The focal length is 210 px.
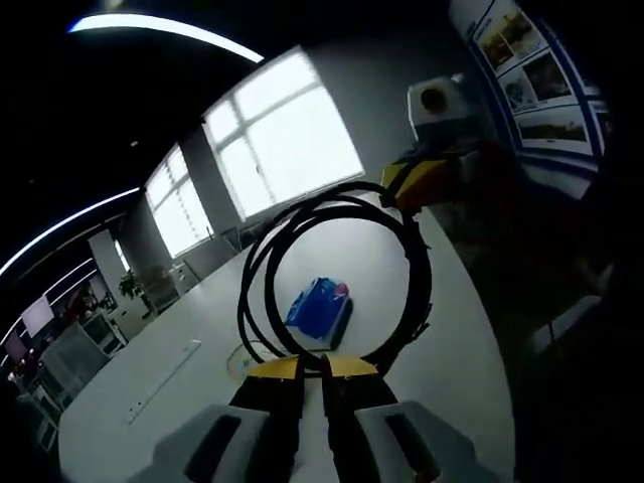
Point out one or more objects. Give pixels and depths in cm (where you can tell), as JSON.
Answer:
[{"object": "windows", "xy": [277, 141]}, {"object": "white desk", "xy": [443, 343], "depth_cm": 20.7}, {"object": "coiled black cable", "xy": [333, 277]}, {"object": "blue packet", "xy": [317, 307], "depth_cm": 33.0}]

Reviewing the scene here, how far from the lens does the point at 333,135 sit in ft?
6.772

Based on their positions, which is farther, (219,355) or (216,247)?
(216,247)

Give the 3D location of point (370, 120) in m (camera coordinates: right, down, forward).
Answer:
(0.533, -1.361, 1.798)

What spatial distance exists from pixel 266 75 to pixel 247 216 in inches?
79.11

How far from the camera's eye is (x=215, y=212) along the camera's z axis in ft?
9.843

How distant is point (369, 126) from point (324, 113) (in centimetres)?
54.1

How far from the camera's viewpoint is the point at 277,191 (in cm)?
260.1

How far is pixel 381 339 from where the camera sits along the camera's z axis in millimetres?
264

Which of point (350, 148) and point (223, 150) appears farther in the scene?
point (223, 150)

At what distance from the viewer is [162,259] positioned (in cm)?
398.6

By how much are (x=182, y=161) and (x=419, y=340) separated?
3974 mm

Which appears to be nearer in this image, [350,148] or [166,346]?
[166,346]

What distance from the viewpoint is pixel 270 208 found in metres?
2.715

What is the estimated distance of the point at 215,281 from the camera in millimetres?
927

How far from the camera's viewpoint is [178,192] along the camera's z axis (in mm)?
3159

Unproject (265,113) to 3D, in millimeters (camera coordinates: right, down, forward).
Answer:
(-658, -1764, 2172)

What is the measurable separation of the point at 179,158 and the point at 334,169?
275.6 centimetres
